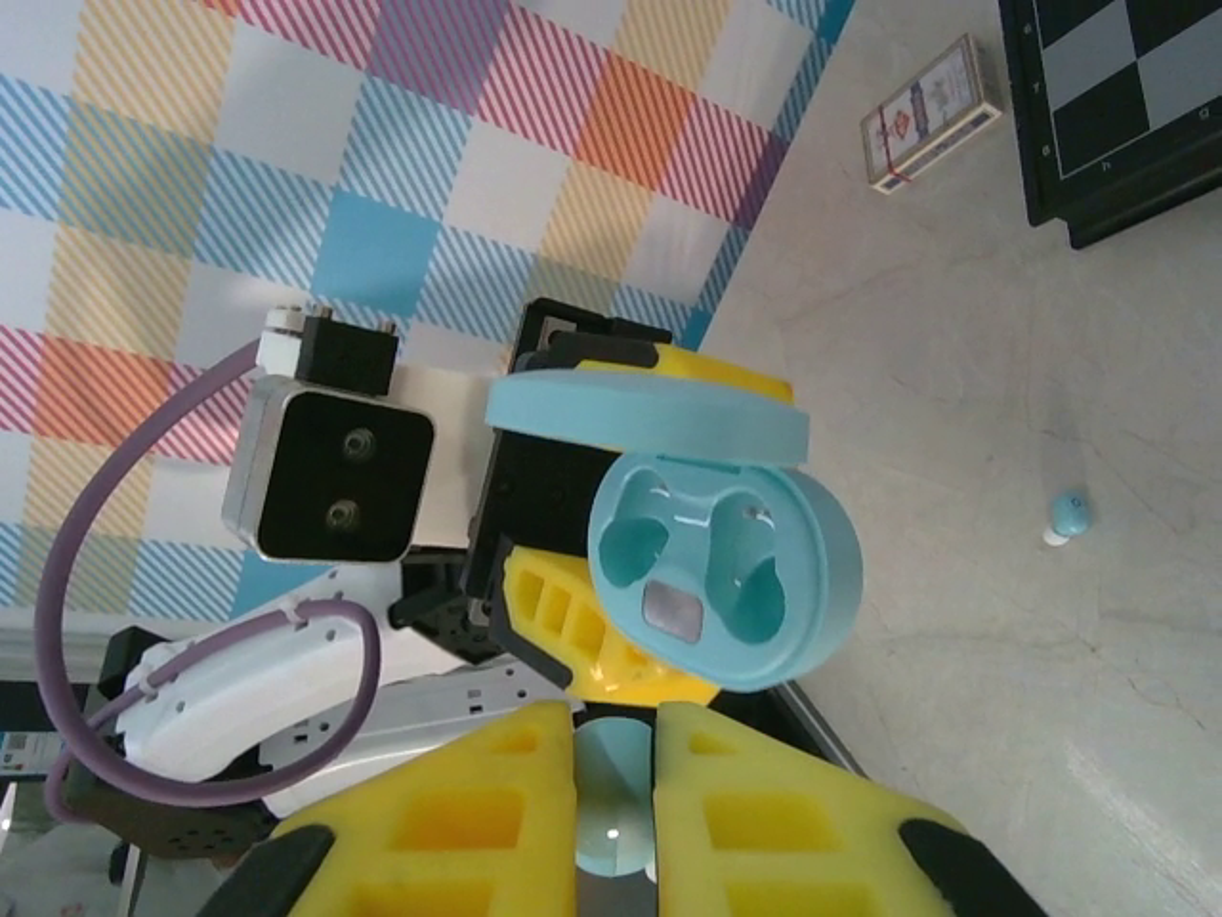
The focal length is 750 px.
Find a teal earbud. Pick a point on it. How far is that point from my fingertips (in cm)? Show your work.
Where the fingertips would meet: pixel (614, 744), depth ≈ 9.3 cm
Teal earbud: pixel (611, 801), depth ≈ 8.7 cm
Forward = object depth − fingertip depth = 8.7 − 9.3 = -0.6 cm
Right of the fingertips ≈ 0.0 cm
Down from the fingertips ≈ 0.5 cm
Total distance = √(forward² + right² + down²) = √((-0.6)² + 0.0² + 0.5²) = 0.8 cm
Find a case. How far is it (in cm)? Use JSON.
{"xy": [726, 566], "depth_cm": 12.9}
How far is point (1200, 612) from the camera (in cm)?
32.6
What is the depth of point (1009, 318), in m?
0.43
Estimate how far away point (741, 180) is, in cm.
70.3
